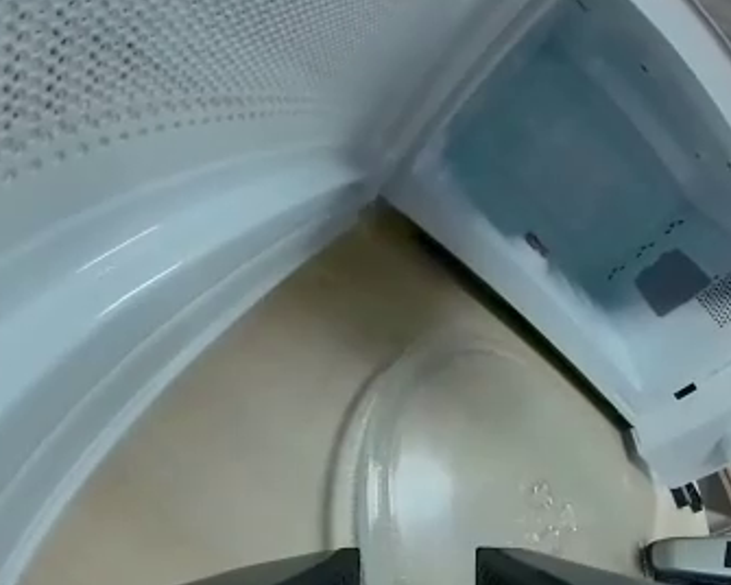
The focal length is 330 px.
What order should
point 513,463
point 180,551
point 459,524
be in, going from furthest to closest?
point 513,463 → point 459,524 → point 180,551

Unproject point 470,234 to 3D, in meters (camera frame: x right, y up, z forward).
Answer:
(0.078, 0.046, 0.250)

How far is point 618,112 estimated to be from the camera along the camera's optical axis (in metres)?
0.345

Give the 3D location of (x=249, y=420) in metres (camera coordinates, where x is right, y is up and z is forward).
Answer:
(-0.044, -0.045, 0.114)

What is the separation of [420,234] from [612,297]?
286mm

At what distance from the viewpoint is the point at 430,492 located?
125mm

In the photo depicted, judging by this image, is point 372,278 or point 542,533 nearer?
point 542,533

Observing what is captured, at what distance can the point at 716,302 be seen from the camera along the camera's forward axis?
21.7 cm

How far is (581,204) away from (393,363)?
429 mm

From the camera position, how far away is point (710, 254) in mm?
262

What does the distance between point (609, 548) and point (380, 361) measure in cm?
21.9

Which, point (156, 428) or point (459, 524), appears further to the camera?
point (459, 524)

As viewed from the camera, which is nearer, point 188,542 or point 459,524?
point 188,542

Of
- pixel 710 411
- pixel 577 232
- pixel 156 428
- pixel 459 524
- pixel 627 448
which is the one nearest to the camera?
pixel 156 428

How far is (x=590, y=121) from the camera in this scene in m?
0.378

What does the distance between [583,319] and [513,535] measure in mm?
235

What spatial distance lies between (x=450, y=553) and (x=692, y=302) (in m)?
0.345

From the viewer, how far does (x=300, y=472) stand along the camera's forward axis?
0.108 metres

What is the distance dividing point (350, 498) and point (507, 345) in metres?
0.193

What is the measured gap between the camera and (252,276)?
0.138 metres

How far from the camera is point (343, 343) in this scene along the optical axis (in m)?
0.164

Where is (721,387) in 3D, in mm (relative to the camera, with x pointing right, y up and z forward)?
(323, -62, 192)

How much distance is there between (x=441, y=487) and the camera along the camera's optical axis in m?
0.129
